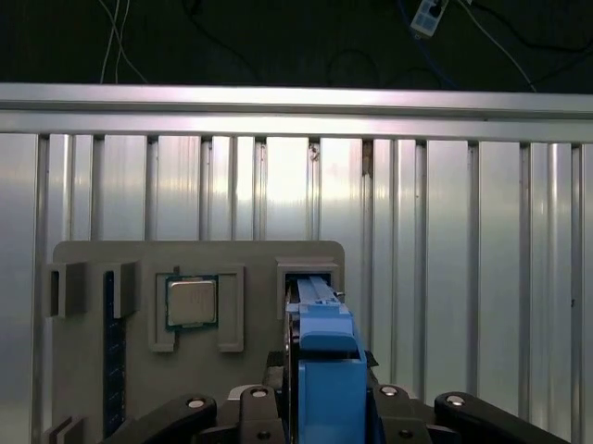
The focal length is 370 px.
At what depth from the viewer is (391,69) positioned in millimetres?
1116

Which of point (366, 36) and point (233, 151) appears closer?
point (233, 151)

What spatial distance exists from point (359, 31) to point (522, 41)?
513 mm

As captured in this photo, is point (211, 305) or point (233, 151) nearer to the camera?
point (211, 305)

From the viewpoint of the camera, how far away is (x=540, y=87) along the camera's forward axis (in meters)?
1.141

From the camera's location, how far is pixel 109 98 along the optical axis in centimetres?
27.0

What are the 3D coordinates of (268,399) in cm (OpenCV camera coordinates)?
(-0.8, 5.1, 10.7)

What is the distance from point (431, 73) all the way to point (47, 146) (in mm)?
1119

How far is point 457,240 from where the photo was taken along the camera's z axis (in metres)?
0.276

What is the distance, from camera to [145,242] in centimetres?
26.0

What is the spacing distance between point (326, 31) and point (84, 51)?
73.8 centimetres

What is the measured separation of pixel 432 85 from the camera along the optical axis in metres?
1.122

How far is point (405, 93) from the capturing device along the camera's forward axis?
10.84 inches

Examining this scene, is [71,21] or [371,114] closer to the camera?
[371,114]

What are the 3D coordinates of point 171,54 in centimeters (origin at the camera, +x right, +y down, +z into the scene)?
(-37.1, -52.2, 110.6)

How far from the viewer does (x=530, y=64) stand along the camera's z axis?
1.139m

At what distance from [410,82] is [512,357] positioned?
102.0 cm
